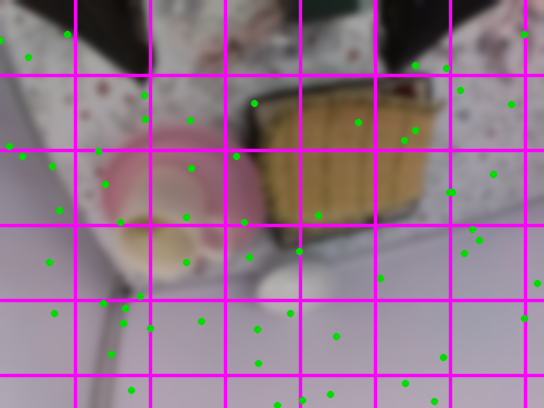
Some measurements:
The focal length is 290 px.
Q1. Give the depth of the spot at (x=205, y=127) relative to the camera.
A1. 30 cm

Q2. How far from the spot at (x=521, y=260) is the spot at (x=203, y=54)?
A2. 62 cm

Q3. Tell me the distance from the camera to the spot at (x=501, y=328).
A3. 33 cm

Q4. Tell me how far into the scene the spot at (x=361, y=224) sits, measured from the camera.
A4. 40 cm

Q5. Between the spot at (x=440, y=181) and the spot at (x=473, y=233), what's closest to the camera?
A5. the spot at (x=440, y=181)

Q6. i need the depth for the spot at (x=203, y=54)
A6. 25 cm

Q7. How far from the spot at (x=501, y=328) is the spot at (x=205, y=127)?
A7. 51 cm

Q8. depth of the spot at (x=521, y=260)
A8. 40 cm

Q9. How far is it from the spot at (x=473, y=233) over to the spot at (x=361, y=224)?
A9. 29 cm

